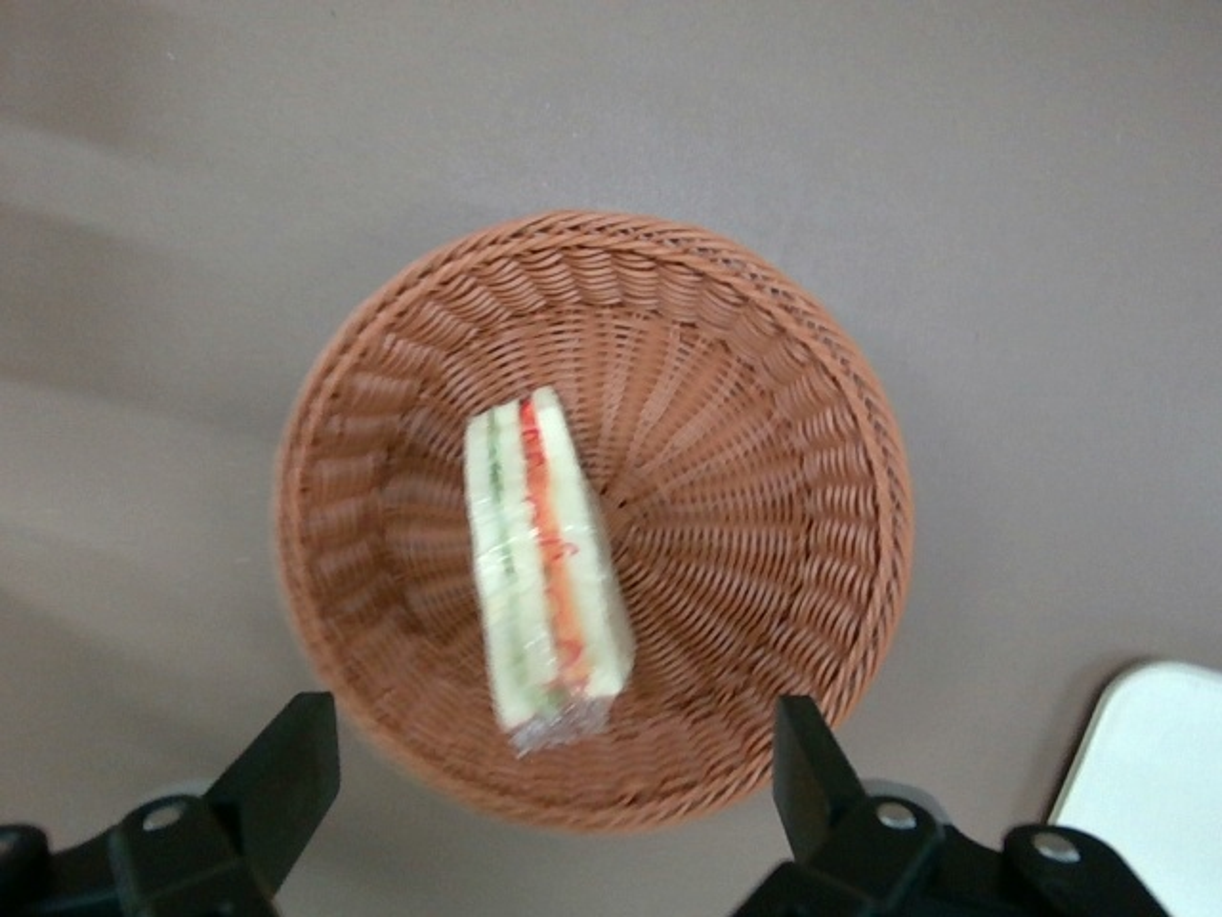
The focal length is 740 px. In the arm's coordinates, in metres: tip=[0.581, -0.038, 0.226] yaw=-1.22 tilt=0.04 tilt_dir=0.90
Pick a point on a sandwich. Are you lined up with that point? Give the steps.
Sandwich: at (547, 564)
Spot straight below the gripper: (591, 553)
Error right in the image ~ -0.018 m
Error up in the image ~ -0.004 m
Image right, in the arm's axes = (cos(yaw), sin(yaw)) = (cos(-1.22), sin(-1.22)) = (0.344, -0.939)
Image up, in the arm's axes = (-sin(yaw), cos(yaw)) = (0.939, 0.344)
Move = error right * image right + error up * image up = -0.018 * (0.344, -0.939) + (-0.004) * (0.939, 0.344) = (-0.010, 0.016) m
Goal = tip + move = (0.581, -0.038) + (-0.010, 0.016) = (0.571, -0.022) m
Distance to move = sqrt((-0.010)**2 + 0.016**2) = 0.019 m
Lined up (within 0.02 m)? 0.019 < 0.02, so yes
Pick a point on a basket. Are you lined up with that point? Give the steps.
Basket: at (764, 478)
Spot straight below the gripper: (591, 553)
Error right in the image ~ 0.082 m
Error up in the image ~ 0.019 m
Image right, in the arm's axes = (cos(yaw), sin(yaw)) = (cos(-1.22), sin(-1.22)) = (0.344, -0.939)
Image up, in the arm's axes = (-sin(yaw), cos(yaw)) = (0.939, 0.344)
Move = error right * image right + error up * image up = 0.082 * (0.344, -0.939) + 0.019 * (0.939, 0.344) = (0.046, -0.070) m
Goal = tip + move = (0.581, -0.038) + (0.046, -0.070) = (0.627, -0.108) m
Distance to move = sqrt(0.046**2 + (-0.070)**2) = 0.084 m
Lined up (within 0.02 m)? 0.084 >= 0.02, so no
